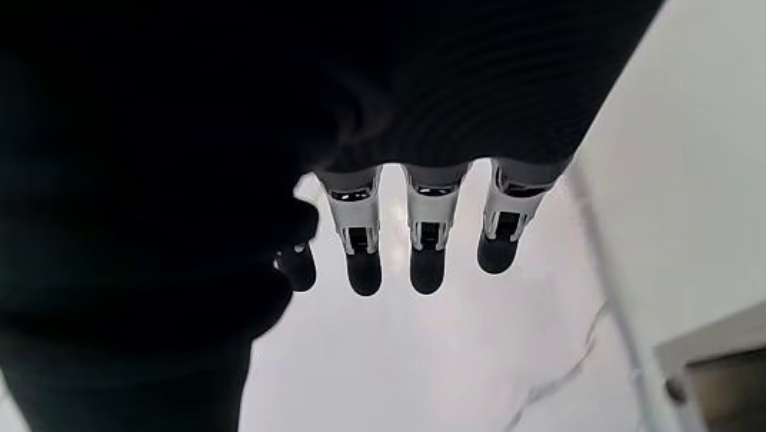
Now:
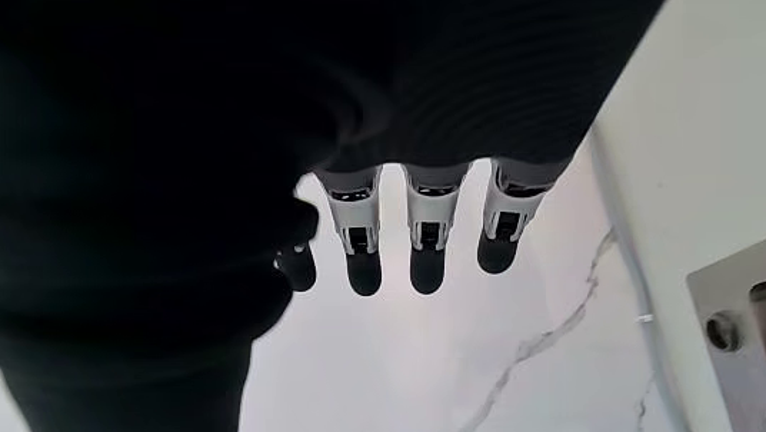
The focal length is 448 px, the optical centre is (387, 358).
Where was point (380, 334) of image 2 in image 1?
[418, 375]
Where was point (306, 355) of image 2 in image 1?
[358, 389]
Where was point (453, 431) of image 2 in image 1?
out of view
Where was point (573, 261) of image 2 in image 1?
[575, 324]
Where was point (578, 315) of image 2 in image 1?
[578, 368]
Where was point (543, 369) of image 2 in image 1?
[549, 411]
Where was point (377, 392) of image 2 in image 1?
[413, 422]
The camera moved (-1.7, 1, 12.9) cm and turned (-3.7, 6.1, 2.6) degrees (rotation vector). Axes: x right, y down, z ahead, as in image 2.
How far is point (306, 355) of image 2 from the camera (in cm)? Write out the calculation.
Same point in image 1: (358, 389)
Lens distortion: small
Corrected for the turn = (358, 389) rotated by (3.7, -6.1, -2.6) degrees = (311, 363)
Disparity in y = 363 - 355 = 8 px, too small to triangulate
Estimated depth ≈ 54.4 cm
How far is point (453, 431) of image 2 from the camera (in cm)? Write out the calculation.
Same point in image 1: out of view, so can't triangulate
Estimated depth ≈ 51.0 cm
